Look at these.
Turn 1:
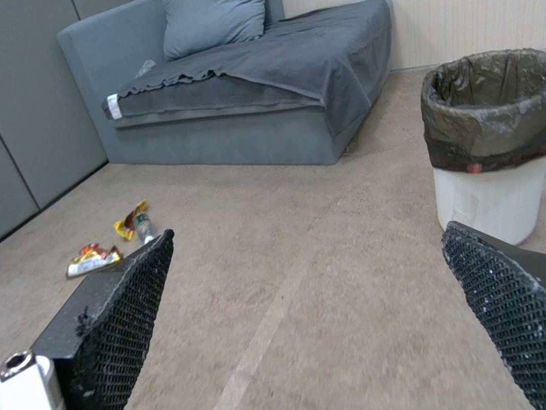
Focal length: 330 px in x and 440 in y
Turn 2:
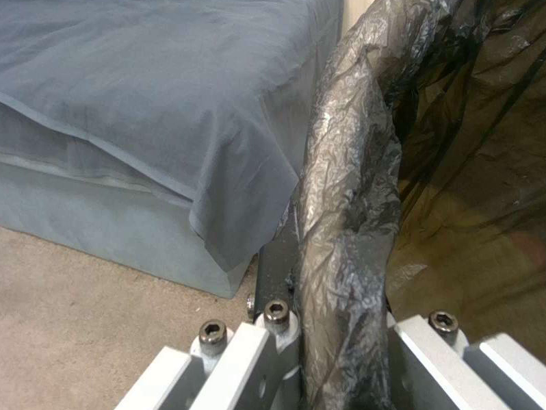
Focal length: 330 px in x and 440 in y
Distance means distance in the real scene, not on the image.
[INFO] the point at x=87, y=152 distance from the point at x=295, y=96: 30cm
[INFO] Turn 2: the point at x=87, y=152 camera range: 46cm
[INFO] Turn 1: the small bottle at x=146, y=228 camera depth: 109cm
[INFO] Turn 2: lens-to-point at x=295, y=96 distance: 53cm
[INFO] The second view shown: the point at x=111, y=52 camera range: 51cm
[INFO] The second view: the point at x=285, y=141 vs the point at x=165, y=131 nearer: the point at x=165, y=131
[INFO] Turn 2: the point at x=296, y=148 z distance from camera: 53cm
